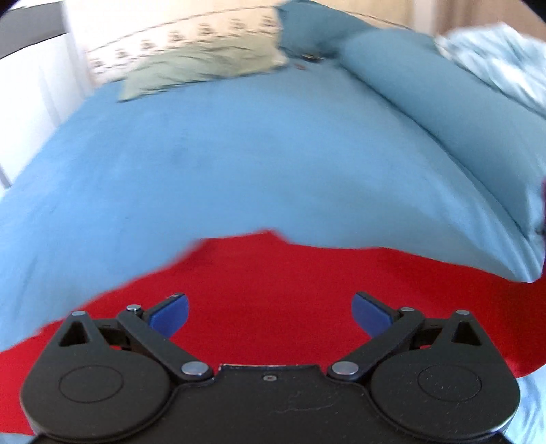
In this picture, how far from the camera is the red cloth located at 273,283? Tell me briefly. Depth: 26.6 cm.
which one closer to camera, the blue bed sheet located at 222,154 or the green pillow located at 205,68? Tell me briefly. Should be the blue bed sheet.
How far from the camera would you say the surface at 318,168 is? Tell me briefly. Close to 39.9 cm.
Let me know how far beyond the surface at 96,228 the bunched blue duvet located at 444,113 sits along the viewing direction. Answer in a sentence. The gap is 6.2 cm.
